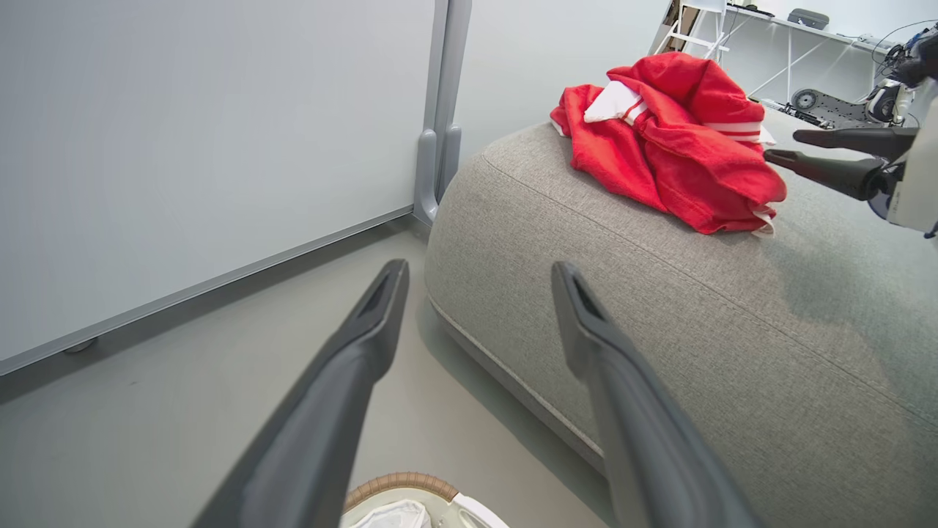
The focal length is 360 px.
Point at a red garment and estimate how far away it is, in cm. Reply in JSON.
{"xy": [662, 160], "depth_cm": 31.7}
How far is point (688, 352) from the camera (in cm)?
28.1
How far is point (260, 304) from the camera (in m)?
0.571
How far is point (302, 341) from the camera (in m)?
0.536
